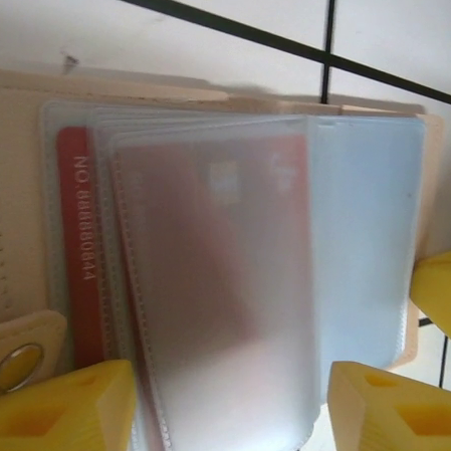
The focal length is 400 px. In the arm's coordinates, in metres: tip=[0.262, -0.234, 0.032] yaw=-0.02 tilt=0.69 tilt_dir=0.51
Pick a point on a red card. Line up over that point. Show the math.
Red card: pixel (79, 282)
Spot straight below the gripper: (202, 359)
Offset right in the image ≈ -0.030 m
Offset up in the image ≈ 0.024 m
Image right, in the arm's axes = (cos(yaw), sin(yaw)) = (cos(-0.02), sin(-0.02)) = (1.000, -0.020)
Image up, in the arm's axes = (-sin(yaw), cos(yaw)) = (0.020, 1.000)
Move = offset right · image right + offset up · image up = -0.030 · (1.000, -0.020) + 0.024 · (0.020, 1.000) = (-0.030, 0.025) m
Goal = tip + move = (0.262, -0.234) + (-0.030, 0.025) = (0.232, -0.209) m
Length of the move = √((-0.030)² + 0.025²) = 0.039 m
Lined up to begin with (within 0.02 m)? 0.039 ≥ 0.02, so no
